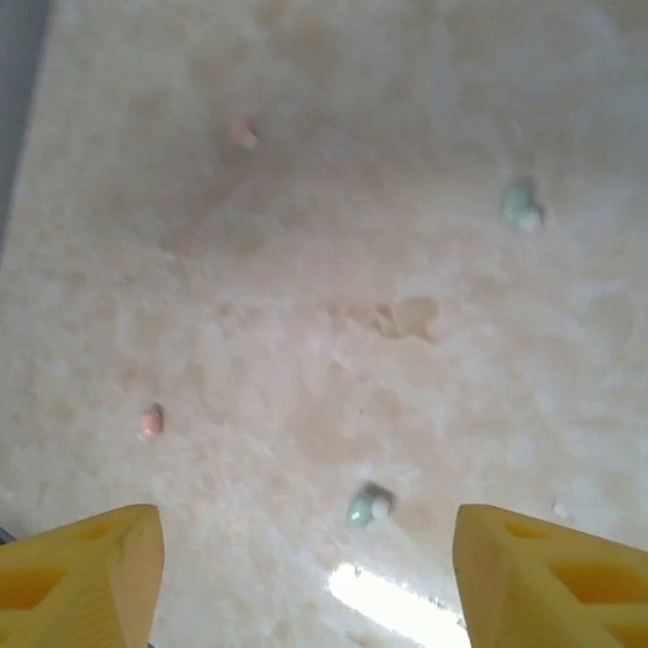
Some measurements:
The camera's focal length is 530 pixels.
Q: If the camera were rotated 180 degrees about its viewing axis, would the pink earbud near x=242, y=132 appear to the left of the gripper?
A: no
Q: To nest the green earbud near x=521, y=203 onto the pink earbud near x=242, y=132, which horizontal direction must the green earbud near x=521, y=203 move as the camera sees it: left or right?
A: left
